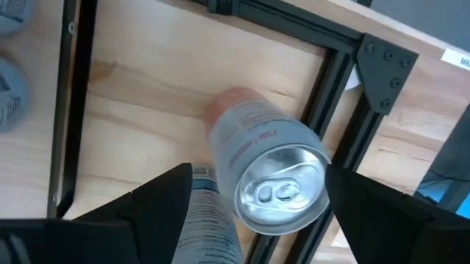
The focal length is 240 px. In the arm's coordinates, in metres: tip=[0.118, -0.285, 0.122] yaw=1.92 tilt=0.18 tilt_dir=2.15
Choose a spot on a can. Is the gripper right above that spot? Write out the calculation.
Can: at (272, 160)
Going straight down, the gripper lands at: (258, 170)
Gap right in the image ~ 0.007 m
Gap up in the image ~ 0.004 m
Image right, in the arm's axes = (cos(yaw), sin(yaw)) = (cos(1.92), sin(1.92)) = (-0.342, 0.940)
Image up, in the arm's axes = (-sin(yaw), cos(yaw)) = (-0.940, -0.342)
Move = gap right * image right + gap up * image up = 0.007 * (-0.342, 0.940) + 0.004 * (-0.940, -0.342) = (-0.006, 0.005) m
Target = tip + move = (0.118, -0.285) + (-0.006, 0.005) = (0.112, -0.280) m
Distance to move = sqrt((-0.006)**2 + 0.005**2) = 0.008 m
Lined up (within 0.02 m)? 0.008 < 0.02, so yes
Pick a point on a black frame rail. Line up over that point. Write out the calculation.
Black frame rail: at (384, 61)
Going straight down, the gripper lands at: (258, 170)
Gap right in the image ~ 0.128 m
Gap up in the image ~ 0.047 m
Image right, in the arm's axes = (cos(yaw), sin(yaw)) = (cos(1.92), sin(1.92)) = (-0.342, 0.940)
Image up, in the arm's axes = (-sin(yaw), cos(yaw)) = (-0.940, -0.342)
Move = gap right * image right + gap up * image up = 0.128 * (-0.342, 0.940) + 0.047 * (-0.940, -0.342) = (-0.088, 0.104) m
Target = tip + move = (0.118, -0.285) + (-0.088, 0.104) = (0.030, -0.181) m
Distance to move = sqrt((-0.088)**2 + 0.104**2) = 0.136 m
Lined up before the move (within 0.02 m)? 0.136 >= 0.02, so no
